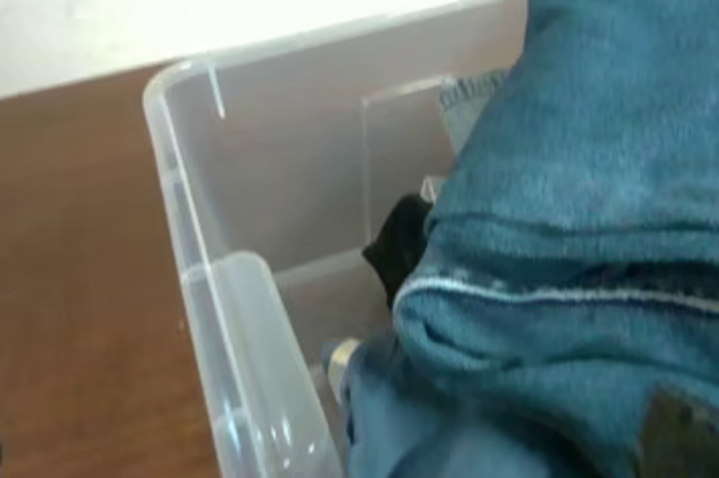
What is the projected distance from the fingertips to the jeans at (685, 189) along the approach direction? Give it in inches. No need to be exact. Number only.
4

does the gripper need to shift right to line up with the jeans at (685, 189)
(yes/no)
Yes

